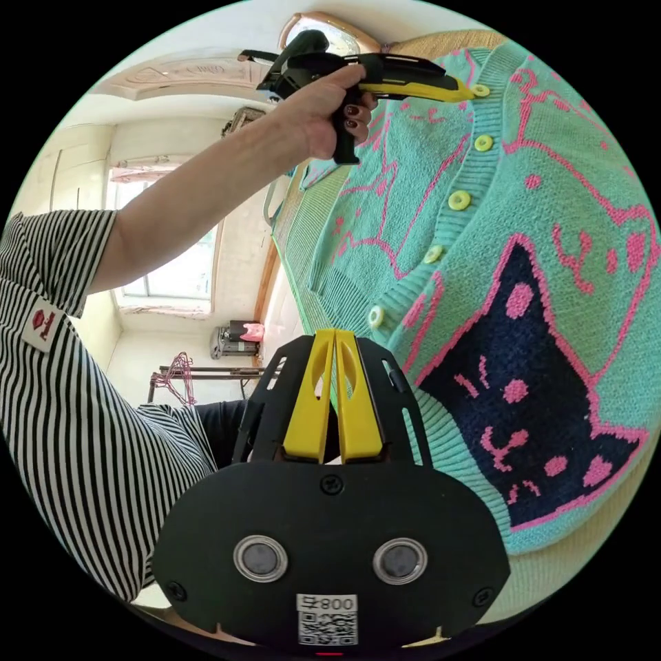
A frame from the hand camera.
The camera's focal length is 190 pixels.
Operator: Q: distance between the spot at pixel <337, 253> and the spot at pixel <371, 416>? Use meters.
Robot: 0.316 meters.
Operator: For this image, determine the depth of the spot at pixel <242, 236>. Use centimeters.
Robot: 254.9 centimeters.
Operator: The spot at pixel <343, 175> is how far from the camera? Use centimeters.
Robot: 33.7 centimeters.
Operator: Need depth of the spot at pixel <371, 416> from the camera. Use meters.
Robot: 0.070 meters.
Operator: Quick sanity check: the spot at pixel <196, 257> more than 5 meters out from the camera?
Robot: Nope.
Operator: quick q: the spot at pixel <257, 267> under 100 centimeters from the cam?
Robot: Nope.
